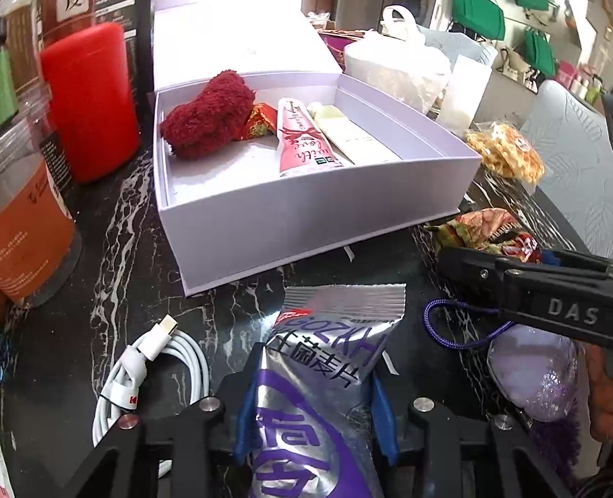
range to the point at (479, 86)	30 centimeters
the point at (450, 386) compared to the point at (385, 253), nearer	The point at (450, 386)
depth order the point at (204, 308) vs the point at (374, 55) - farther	The point at (374, 55)
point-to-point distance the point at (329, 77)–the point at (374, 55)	7 centimeters
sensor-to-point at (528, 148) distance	26 centimeters
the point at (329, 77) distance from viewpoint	30 centimeters
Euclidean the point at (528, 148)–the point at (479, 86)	12 centimeters
